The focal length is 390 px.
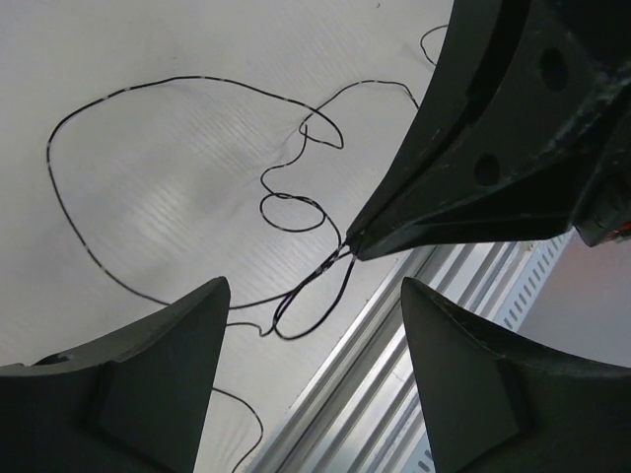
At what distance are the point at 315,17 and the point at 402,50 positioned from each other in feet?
0.272

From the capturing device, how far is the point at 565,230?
0.135 meters

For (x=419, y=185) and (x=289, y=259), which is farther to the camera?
(x=289, y=259)

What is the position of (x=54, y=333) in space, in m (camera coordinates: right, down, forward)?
(-0.149, 0.051, 0.217)

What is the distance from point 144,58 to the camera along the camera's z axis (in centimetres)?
23.4

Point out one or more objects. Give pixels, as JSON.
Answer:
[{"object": "pinched black wire", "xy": [187, 77]}]

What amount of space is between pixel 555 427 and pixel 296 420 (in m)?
0.260

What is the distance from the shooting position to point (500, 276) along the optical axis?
0.386 meters

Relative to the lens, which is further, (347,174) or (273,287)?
(347,174)

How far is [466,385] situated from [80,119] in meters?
0.239

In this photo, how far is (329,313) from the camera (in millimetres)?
298

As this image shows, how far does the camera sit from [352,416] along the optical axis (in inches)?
12.22

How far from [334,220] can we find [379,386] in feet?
0.474

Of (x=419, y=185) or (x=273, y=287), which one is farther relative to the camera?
(x=273, y=287)

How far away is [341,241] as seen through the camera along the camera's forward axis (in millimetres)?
302

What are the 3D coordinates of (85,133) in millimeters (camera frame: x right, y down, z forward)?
(-134, -63, 221)

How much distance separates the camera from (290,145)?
0.279 m

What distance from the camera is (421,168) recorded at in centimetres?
12.6
